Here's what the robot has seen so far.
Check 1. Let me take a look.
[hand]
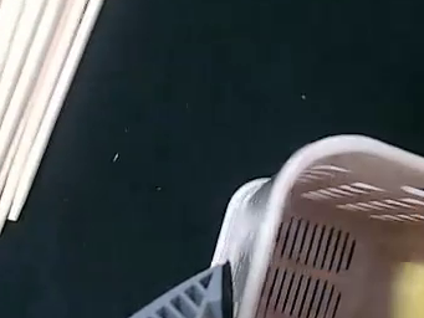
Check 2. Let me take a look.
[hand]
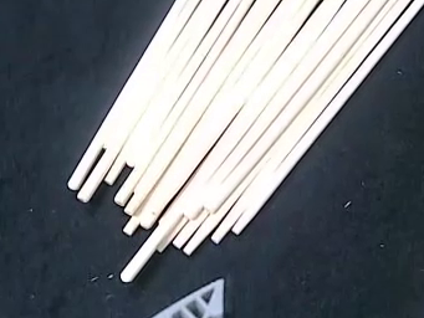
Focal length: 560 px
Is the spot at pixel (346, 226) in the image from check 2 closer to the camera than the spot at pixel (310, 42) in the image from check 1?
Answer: Yes.
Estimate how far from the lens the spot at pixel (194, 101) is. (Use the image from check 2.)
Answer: 11 inches.
